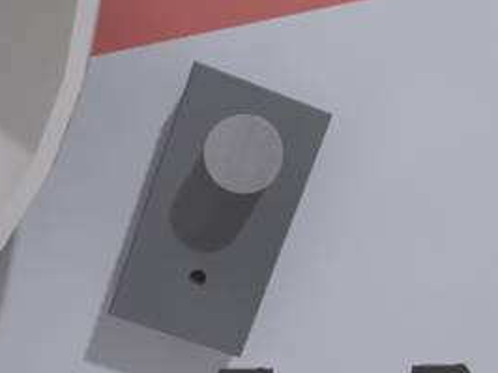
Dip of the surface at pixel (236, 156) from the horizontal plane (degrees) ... 0
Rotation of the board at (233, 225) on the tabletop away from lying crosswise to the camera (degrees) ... 70
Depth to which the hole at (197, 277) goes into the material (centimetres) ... 0.7
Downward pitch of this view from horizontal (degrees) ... 82
